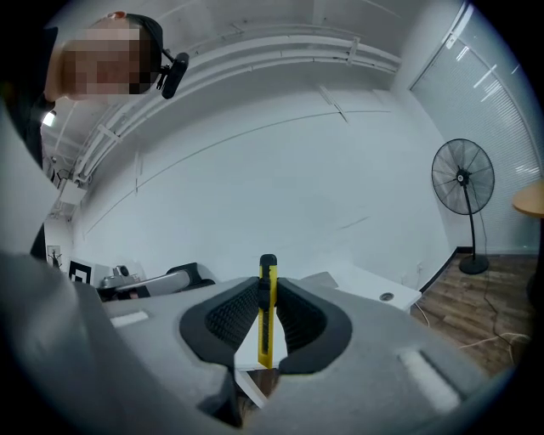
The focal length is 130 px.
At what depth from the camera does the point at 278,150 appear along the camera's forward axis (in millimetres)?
1007

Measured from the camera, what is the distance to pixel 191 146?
3.530ft

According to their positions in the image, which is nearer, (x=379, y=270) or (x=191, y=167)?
(x=379, y=270)

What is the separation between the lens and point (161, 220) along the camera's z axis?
1014mm

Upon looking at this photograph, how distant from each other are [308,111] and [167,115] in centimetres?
179.6

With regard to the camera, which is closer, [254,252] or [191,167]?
[254,252]

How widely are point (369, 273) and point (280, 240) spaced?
65.3cm

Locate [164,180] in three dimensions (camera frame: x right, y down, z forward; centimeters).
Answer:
(-105.4, -34.3, 105.9)

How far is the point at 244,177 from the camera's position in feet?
3.281

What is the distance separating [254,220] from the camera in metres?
0.958

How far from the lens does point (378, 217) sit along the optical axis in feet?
2.903

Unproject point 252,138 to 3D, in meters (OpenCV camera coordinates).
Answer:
(-0.146, -0.680, 1.037)

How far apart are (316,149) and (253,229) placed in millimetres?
849

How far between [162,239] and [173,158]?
0.814 m

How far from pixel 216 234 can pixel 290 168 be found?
31.01 inches

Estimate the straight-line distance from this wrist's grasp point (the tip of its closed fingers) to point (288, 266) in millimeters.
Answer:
872

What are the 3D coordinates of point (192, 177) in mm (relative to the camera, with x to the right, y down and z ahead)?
(-691, -330, 1033)

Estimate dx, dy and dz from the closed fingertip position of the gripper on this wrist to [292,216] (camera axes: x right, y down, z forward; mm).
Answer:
(181, -41, 836)

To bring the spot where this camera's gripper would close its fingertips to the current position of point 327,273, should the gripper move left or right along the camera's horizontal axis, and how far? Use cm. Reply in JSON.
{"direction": "right", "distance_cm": 38.8}

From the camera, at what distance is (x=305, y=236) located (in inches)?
36.16

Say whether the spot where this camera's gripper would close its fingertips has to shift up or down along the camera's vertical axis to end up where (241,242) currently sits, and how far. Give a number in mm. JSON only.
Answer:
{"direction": "down", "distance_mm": 159}

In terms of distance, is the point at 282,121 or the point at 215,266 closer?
the point at 215,266

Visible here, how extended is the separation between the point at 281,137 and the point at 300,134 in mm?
169

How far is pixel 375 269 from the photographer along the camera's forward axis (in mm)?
838

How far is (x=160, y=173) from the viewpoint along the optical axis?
3.521 feet
